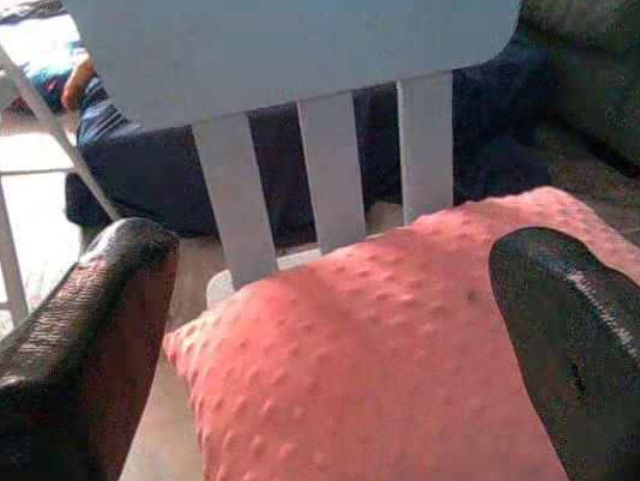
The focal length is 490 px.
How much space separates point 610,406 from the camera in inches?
2.67

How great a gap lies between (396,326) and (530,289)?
9.38 inches

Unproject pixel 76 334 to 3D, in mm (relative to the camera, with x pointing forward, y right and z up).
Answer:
(63, -32, -12)

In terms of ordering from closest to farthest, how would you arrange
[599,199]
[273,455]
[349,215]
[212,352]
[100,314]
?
[100,314]
[273,455]
[212,352]
[349,215]
[599,199]

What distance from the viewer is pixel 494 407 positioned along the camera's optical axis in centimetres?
28.9

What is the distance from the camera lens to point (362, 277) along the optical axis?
36.0 centimetres

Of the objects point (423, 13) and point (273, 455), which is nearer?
point (273, 455)

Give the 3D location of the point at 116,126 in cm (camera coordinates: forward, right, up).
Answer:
(81.5, -34.8, 19.5)

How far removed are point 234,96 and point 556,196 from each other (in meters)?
0.314

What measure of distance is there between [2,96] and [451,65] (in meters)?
0.594

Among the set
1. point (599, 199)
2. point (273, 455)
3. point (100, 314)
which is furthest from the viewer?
point (599, 199)

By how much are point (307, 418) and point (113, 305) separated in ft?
0.773

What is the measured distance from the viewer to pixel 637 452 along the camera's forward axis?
0.208 feet

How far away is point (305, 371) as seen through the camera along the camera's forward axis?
304 millimetres

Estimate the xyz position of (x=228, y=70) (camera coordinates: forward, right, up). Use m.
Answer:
(0.357, -0.069, 0.127)

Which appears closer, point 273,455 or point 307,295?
point 273,455

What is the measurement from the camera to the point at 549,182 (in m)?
0.926

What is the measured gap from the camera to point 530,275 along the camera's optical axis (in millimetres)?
89

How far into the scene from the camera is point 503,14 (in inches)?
15.29

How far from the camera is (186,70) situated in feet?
1.149

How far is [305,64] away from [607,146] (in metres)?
0.845

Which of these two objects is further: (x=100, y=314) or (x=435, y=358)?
(x=435, y=358)

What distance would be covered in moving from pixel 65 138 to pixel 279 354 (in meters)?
0.635
